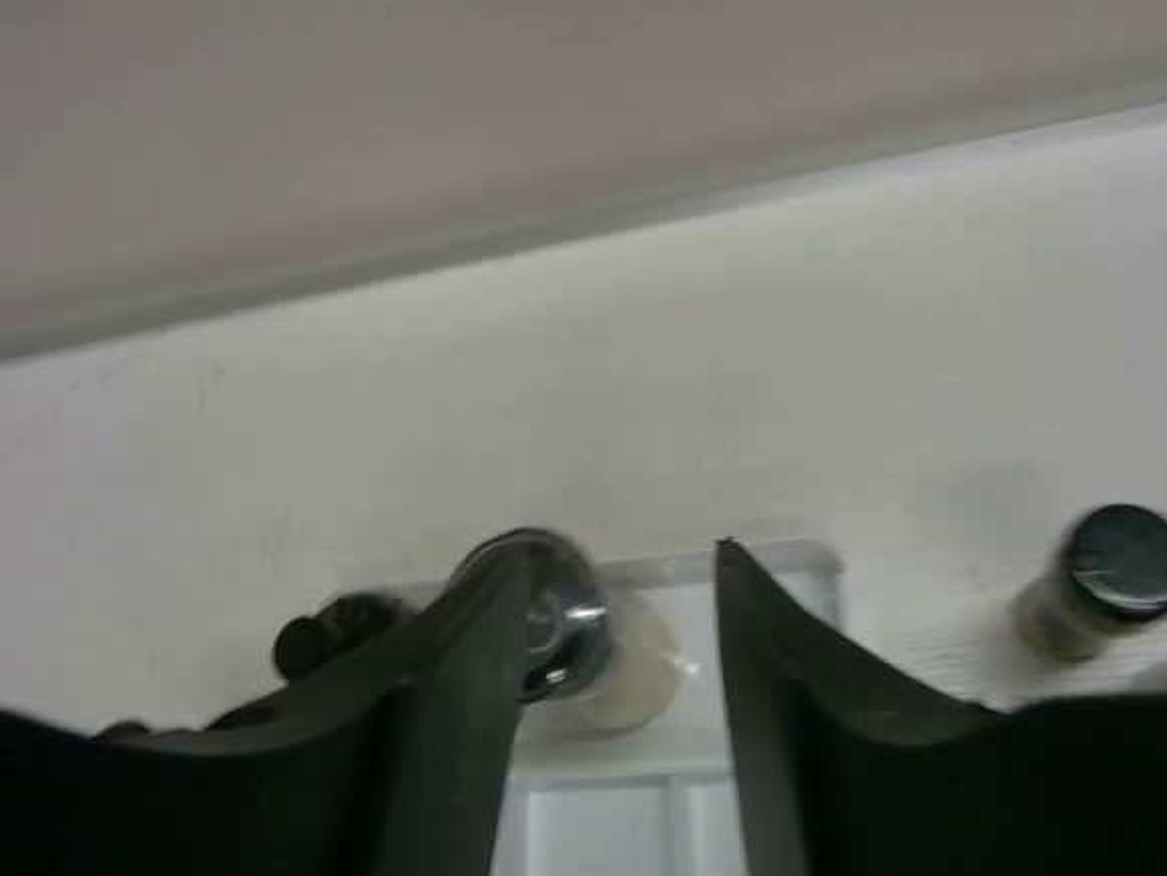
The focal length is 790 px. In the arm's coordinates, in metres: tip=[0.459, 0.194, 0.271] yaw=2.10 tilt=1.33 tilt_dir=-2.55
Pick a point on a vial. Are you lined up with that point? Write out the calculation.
Vial: at (1117, 575)
Going straight down, the gripper lands at: (778, 723)
Error right in the image ≈ 0.125 m
Error up in the image ≈ 0.028 m
Image right, in the arm's axes = (cos(yaw), sin(yaw)) = (cos(2.10), sin(2.10)) = (-0.505, 0.863)
Image up, in the arm's axes = (-sin(yaw), cos(yaw)) = (-0.863, -0.505)
Move = error right · image right + error up · image up = 0.125 · (-0.505, 0.863) + 0.028 · (-0.863, -0.505) = (-0.087, 0.094) m
Goal = tip + move = (0.459, 0.194) + (-0.087, 0.094) = (0.372, 0.288) m
Distance to move = √((-0.087)² + 0.094²) = 0.128 m
Lined up (within 0.02 m)? 0.128 ≥ 0.02, so no
